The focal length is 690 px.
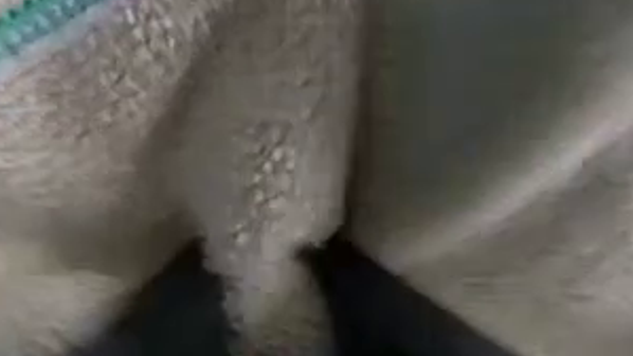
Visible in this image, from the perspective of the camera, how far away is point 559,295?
4.48 inches

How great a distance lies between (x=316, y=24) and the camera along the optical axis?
8.8 centimetres

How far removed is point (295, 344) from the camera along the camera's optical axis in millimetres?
90

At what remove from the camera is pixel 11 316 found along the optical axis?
0.083m

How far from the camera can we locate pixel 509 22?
98 millimetres

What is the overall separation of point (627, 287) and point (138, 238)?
8.0 cm

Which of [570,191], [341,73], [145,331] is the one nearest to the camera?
[145,331]

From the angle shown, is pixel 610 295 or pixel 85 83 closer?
pixel 85 83

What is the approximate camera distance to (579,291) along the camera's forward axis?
115mm

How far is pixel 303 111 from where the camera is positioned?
8.9 centimetres

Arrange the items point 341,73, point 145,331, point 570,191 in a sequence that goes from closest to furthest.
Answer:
point 145,331, point 341,73, point 570,191

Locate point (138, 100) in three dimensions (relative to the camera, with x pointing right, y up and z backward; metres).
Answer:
(-0.023, 0.010, -0.085)

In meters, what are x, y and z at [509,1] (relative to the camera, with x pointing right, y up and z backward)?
(0.026, 0.024, -0.097)

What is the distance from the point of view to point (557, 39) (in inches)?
3.95

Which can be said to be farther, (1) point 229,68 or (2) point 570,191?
(2) point 570,191

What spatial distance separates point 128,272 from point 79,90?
1.00 inches

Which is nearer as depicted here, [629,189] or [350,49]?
[350,49]

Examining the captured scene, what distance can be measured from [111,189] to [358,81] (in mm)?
36

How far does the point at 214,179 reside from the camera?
88 millimetres

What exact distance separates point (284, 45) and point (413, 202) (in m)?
0.031

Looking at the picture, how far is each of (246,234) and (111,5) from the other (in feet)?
0.109

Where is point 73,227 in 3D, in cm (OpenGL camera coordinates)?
(-3.2, -0.7, -8.7)
